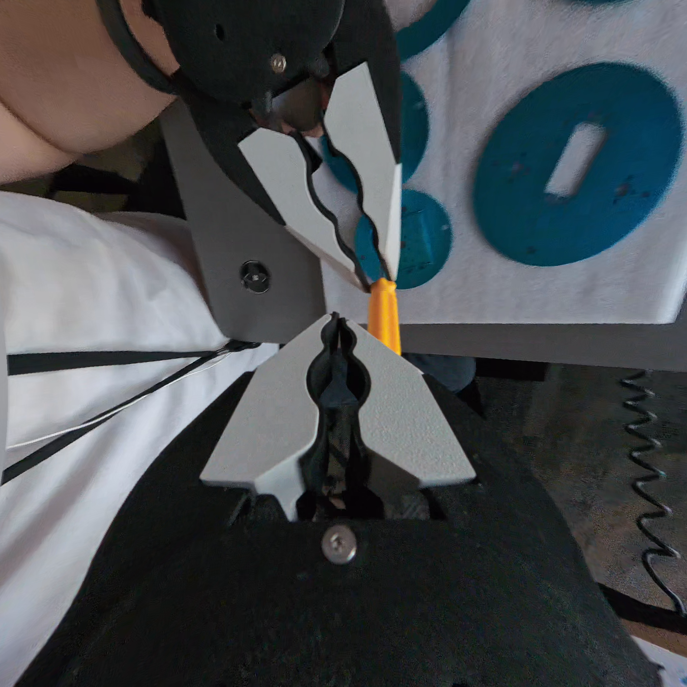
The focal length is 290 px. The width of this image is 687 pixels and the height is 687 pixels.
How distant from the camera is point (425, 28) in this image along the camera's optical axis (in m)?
0.18

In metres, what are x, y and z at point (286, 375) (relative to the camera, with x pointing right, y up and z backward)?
(-0.019, -0.010, -0.095)

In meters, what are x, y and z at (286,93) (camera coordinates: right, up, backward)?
(-0.028, 0.121, -0.139)

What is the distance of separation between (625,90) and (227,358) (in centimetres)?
39.0

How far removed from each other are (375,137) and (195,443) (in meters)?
0.14

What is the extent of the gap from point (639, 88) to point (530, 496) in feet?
0.86

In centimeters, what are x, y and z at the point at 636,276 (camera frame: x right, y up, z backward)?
(22.3, 5.1, -21.9)

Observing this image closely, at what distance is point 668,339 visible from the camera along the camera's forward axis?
0.769 feet

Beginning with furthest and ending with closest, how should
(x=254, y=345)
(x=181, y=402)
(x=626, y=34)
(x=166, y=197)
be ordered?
(x=166, y=197) > (x=254, y=345) > (x=181, y=402) > (x=626, y=34)

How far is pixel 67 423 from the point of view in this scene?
0.703 feet

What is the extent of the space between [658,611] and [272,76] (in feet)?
2.15

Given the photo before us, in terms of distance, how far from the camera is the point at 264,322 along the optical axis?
1.052 ft

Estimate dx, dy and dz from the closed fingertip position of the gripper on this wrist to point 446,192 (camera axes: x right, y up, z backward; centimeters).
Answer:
(8.2, 10.4, -7.1)

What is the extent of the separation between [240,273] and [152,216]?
0.615ft

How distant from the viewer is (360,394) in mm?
104

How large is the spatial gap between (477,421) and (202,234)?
30.7 cm

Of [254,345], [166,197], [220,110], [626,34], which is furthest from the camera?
[166,197]

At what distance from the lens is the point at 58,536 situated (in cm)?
20.0

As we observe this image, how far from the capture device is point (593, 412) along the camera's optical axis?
39.20 inches

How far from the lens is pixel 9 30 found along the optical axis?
0.20 meters

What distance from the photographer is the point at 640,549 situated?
1.21 metres

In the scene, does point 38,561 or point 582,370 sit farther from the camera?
point 582,370

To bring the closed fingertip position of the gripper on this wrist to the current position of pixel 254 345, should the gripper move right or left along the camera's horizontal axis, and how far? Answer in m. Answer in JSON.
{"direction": "left", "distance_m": 0.104}

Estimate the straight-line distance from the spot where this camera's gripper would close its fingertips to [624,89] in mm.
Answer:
227

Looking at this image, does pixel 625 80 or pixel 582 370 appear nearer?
pixel 625 80

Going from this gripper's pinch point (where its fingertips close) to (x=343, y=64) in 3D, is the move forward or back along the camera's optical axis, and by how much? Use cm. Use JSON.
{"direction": "back", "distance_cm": 3.4}

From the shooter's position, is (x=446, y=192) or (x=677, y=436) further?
(x=677, y=436)
